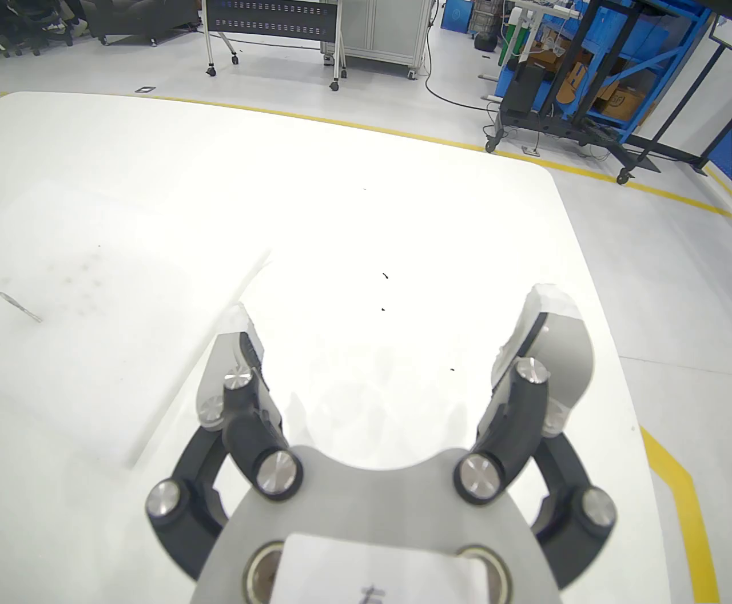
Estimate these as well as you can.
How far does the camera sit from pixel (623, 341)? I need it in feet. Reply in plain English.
In camera coordinates, pixel (623, 341) has a depth of 3.5 feet.
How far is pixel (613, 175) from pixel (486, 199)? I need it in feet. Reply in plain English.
The real-world distance between pixel (613, 175) and pixel (486, 199) is approximately 7.6 feet.
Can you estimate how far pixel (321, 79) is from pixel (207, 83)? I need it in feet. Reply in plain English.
Taking depth into account, pixel (207, 83) and pixel (321, 79) are 3.4 feet apart.
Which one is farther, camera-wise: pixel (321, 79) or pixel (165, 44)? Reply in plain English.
When pixel (321, 79) and pixel (165, 44) are compared by camera distance, the farther is pixel (165, 44).
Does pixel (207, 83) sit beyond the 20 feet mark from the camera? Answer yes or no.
No
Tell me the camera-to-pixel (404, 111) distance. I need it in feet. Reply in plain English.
The distance between the lens and pixel (404, 111) is 7.2 feet.
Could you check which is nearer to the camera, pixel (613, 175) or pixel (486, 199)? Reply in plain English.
Pixel (613, 175) and pixel (486, 199) differ in depth, and the closer of them is pixel (486, 199).
